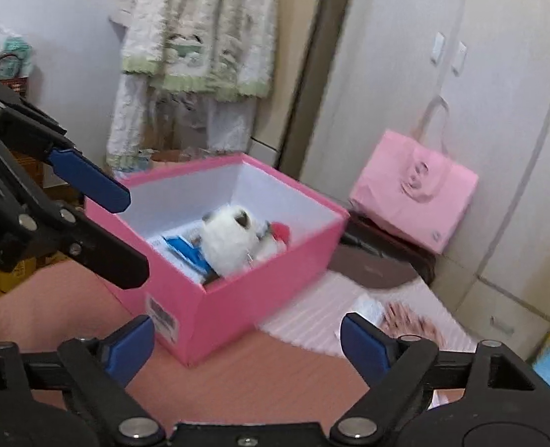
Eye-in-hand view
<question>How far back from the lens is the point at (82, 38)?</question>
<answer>Roughly 129.4 centimeters.</answer>
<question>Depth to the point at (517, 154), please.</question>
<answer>Looks like 89.6 centimeters.</answer>
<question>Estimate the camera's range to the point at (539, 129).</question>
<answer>It's 83.8 centimeters away.</answer>
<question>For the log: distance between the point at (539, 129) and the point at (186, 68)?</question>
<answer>Close to 109.1 centimeters.</answer>
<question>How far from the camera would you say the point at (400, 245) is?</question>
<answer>It's about 102.2 centimeters away.</answer>
